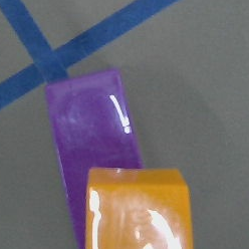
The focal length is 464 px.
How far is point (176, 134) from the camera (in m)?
0.21
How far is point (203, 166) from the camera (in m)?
0.21
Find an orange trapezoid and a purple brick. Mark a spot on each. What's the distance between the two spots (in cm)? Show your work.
Orange trapezoid: at (139, 238), depth: about 13.3 cm
Purple brick: at (89, 128), depth: about 17.7 cm
Gap across the image: about 2.9 cm
Depth gap = 17.7 - 13.3 = 4.4 cm
Distance = sqrt(gap across the image^2 + depth gap^2) = sqrt(2.9^2 + 4.4^2) = 5.3 cm
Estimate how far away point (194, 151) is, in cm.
20.6
